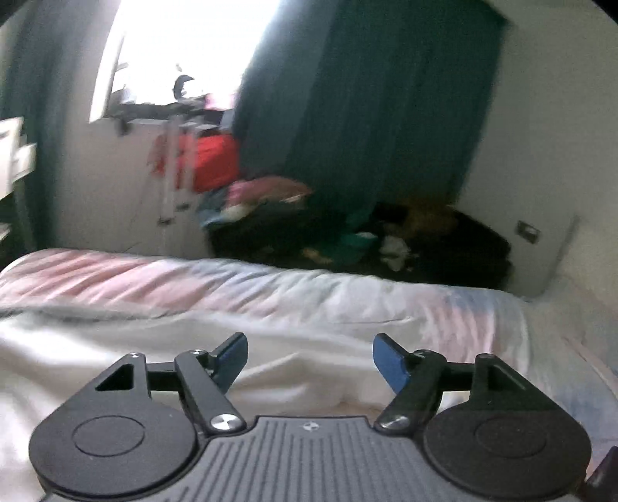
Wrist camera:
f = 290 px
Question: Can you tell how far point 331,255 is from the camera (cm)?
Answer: ~116.1 centimetres

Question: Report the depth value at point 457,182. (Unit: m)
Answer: ~1.801 metres

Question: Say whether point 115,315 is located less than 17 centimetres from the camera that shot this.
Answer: no

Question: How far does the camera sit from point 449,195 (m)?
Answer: ~1.834 metres

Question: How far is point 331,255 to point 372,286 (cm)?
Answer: ~50.5 centimetres

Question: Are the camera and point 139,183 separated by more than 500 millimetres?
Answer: yes

